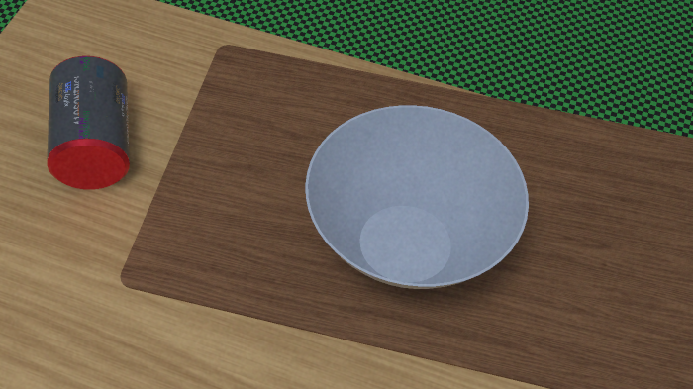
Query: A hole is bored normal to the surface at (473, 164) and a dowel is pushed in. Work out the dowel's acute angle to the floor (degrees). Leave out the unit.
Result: 30
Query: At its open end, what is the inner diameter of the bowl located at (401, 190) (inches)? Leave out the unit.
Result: 7
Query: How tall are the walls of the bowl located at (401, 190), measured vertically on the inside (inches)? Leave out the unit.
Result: 3
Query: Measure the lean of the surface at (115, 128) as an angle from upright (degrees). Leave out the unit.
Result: 39
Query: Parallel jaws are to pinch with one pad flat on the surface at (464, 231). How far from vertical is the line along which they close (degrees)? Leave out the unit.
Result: 56
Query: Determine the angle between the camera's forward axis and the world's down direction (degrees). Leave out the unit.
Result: 36
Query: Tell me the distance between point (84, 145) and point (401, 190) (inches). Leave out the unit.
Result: 11
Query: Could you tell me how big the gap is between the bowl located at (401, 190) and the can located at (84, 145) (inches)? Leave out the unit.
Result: 7
